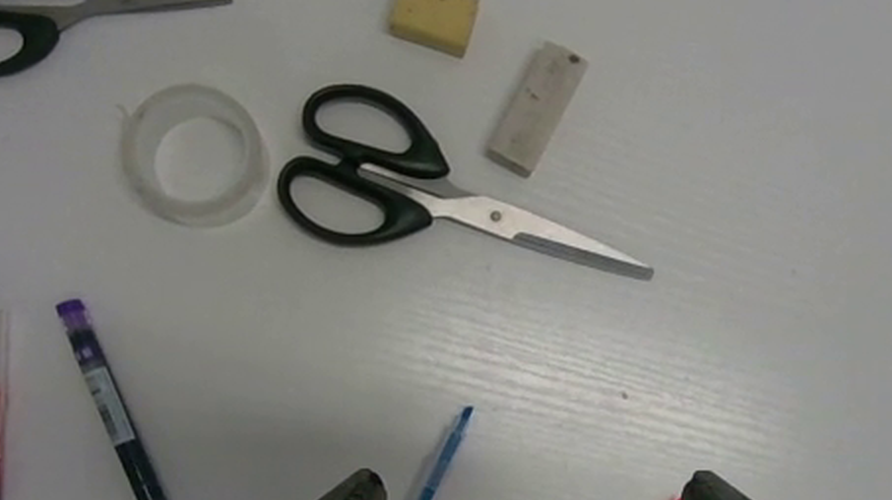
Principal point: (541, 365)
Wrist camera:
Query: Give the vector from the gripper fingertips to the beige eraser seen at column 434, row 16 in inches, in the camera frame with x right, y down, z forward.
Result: -1.6, -6.5, 6.4
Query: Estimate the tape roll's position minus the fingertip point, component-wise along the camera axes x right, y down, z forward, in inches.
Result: -5.4, -4.8, 5.6
